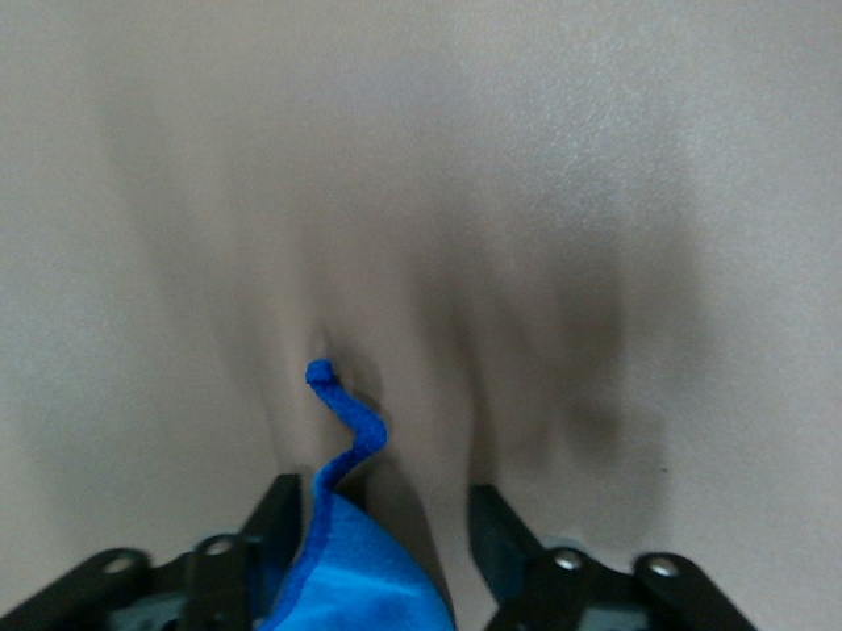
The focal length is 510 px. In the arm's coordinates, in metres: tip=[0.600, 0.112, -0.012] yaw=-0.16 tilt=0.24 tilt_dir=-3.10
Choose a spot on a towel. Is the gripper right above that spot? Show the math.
Towel: at (355, 567)
Spot straight below the gripper: (390, 502)
Error right in the image: about 0.000 m
Error up in the image: about -0.001 m
Image right, in the arm's axes = (cos(yaw), sin(yaw)) = (cos(-0.16), sin(-0.16)) = (0.987, -0.159)
Image up, in the arm's axes = (-sin(yaw), cos(yaw)) = (0.159, 0.987)
Move = error right * image right + error up * image up = 0.000 * (0.987, -0.159) + (-0.001) * (0.159, 0.987) = (0.000, -0.001) m
Target = tip + move = (0.600, 0.112) + (0.000, -0.001) = (0.600, 0.111) m
Length of the move = sqrt(0.000^2 + (-0.001)^2) = 0.001 m
Lined up (within 0.02 m)? 0.001 < 0.02, so yes
